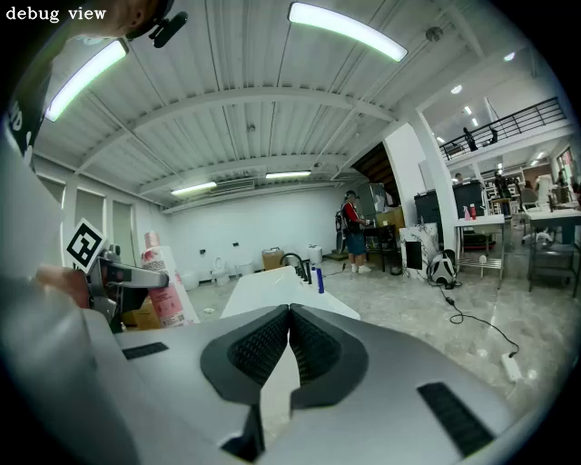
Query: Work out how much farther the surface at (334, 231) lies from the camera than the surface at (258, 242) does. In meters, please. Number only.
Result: 0.64
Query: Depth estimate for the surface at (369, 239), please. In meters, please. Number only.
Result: 2.92
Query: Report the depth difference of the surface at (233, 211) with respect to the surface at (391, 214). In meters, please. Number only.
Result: 1.66
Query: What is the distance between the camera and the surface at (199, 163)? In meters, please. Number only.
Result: 2.48
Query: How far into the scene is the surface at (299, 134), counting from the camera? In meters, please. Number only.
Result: 2.33
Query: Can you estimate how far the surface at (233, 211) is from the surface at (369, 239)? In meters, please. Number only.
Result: 3.89
